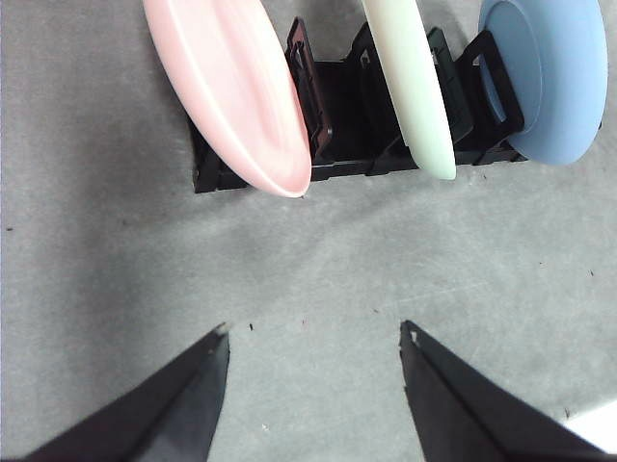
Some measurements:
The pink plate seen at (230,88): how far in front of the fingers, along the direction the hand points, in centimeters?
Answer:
22.0 centimeters
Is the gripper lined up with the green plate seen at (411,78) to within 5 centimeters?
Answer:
nope
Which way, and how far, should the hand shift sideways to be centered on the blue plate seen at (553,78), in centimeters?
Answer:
19.0 centimeters right
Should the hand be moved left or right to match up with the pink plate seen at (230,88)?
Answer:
left
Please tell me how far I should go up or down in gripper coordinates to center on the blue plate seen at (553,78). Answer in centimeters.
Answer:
6.3 centimeters up
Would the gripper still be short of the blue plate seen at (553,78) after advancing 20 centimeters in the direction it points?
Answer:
yep
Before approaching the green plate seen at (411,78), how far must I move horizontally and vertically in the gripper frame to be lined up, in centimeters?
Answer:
5.9 centimeters right, then 6.5 centimeters up
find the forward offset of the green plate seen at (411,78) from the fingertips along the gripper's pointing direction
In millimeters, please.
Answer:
190 millimeters
